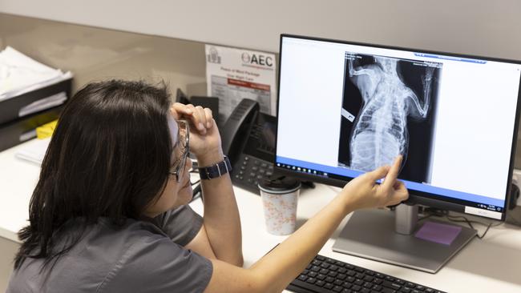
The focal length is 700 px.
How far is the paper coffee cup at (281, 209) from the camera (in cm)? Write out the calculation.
Endpoints: (279, 176), (279, 236)
Physical size ≈ 13.3 cm
Size in pixels = 236 - 176 = 60 px
Distance from the camera = focal length · physical size / size in pixels = 700 · 13.3 / 60 = 155.2 cm
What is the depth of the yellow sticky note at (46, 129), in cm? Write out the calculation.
Endpoints: (35, 131), (57, 122)
Physical size ≈ 7.4 cm
Size in pixels = √((57 - 35)² + (131 - 122)²) = 24 px
Distance from the camera = focal length · physical size / size in pixels = 700 · 7.4 / 24 = 215.8 cm
